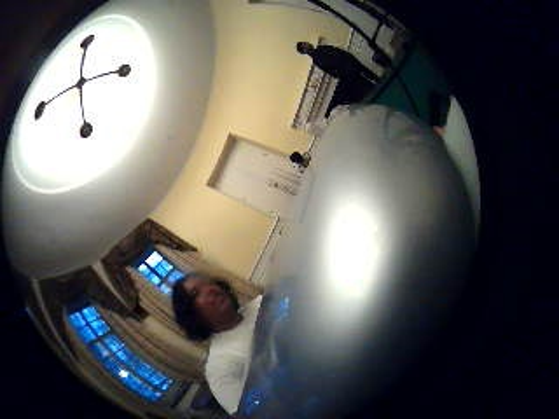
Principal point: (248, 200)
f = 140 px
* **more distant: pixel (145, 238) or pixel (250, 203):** Pixel (250, 203).
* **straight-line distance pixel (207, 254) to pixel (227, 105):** 3.56 meters.
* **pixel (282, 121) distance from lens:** 2.80 meters.
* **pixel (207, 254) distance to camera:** 2.66 meters.
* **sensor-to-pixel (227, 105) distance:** 2.95 meters.
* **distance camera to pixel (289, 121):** 2.75 meters.
